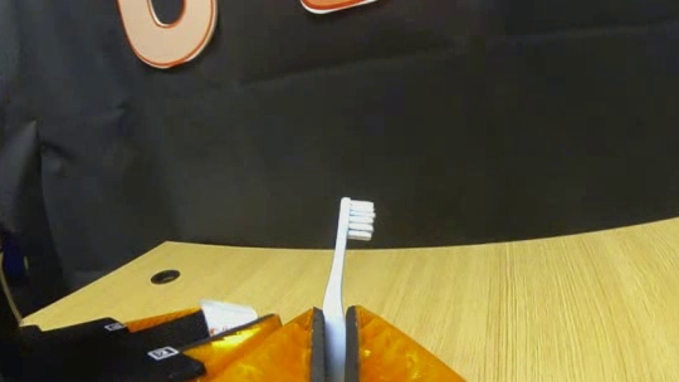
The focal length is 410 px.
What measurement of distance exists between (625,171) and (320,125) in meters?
0.436

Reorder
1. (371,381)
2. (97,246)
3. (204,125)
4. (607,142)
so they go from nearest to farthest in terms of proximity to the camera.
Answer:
(371,381), (607,142), (204,125), (97,246)

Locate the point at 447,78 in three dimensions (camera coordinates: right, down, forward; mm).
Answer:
(134, -154, 464)

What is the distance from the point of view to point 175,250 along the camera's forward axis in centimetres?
77.8

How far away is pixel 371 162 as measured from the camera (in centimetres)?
56.7

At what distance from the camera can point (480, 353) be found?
1.132 ft

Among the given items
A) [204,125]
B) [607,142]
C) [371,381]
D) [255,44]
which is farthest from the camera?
[204,125]

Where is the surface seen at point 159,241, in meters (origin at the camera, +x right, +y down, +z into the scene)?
(-0.387, 0.136, 0.806)

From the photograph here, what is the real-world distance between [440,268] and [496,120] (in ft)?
0.766

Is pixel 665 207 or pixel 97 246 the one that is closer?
pixel 665 207

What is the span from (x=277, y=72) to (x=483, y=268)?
419 millimetres

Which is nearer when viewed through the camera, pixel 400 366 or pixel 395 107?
pixel 400 366

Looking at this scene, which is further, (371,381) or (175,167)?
(175,167)

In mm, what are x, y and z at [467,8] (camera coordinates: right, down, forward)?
(153, -237, 407)

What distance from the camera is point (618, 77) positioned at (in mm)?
380

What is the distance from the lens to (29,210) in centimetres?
70.6

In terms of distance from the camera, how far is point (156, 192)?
30.13 inches

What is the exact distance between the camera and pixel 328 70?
51.5 centimetres

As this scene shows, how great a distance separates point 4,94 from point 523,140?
99.1 cm

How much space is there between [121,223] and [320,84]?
1.865ft

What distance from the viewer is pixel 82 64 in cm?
64.0

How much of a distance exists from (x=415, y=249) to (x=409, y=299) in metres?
0.137

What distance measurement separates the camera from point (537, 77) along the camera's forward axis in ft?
1.382
